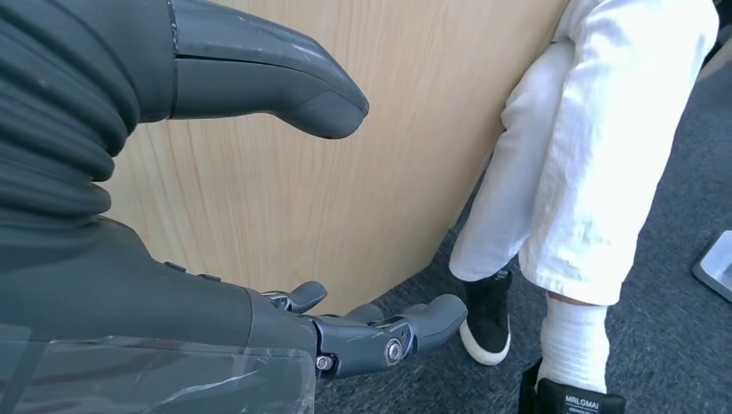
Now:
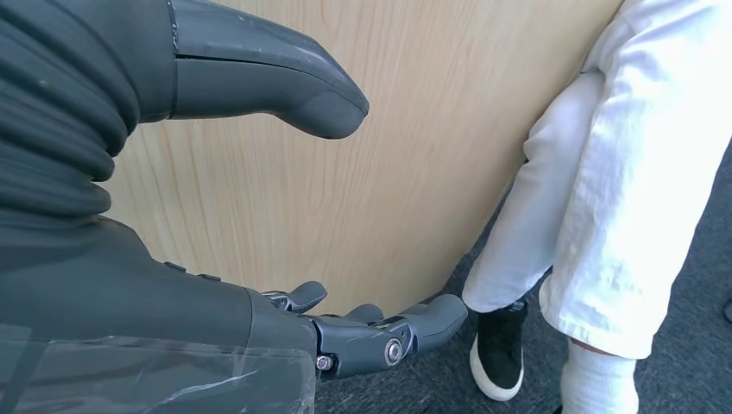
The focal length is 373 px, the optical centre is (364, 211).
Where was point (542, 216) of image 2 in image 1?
[521, 182]
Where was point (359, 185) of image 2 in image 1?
[346, 156]
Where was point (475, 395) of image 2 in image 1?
[466, 362]
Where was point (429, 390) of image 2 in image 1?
[422, 360]
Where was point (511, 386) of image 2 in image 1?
[499, 350]
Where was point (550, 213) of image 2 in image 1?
[528, 179]
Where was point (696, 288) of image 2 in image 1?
[667, 250]
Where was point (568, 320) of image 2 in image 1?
[544, 275]
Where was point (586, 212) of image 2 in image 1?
[558, 173]
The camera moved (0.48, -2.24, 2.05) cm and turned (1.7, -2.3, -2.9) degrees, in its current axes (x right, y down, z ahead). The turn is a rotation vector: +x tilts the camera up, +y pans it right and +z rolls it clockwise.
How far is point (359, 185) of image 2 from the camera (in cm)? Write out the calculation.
Same point in image 1: (346, 156)
Lens distortion: small
With the camera's turn undone = (346, 156) rotated by (-1.7, 2.3, 2.9) degrees = (364, 167)
Disparity in y = 167 - 185 = -18 px
Pixels from centre = 167 - 211 = -44 px
Depth = (focal length * move down - pixels from centre * move ahead) / disparity = (373 * (-2.24) - (-44) * 2.05) / (-18) = (-835.52 - (-90.2)) / (-18) = -745.32 / (-18) = 41.4 cm
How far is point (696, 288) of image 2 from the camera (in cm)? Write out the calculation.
Same point in image 1: (667, 250)
Lens distortion: small
With the camera's turn undone = (667, 250) rotated by (-1.7, 2.3, 2.9) degrees = (691, 279)
Disparity in y = 279 - 288 = -9 px, too small to triangulate
Depth by eye: about 111.2 cm
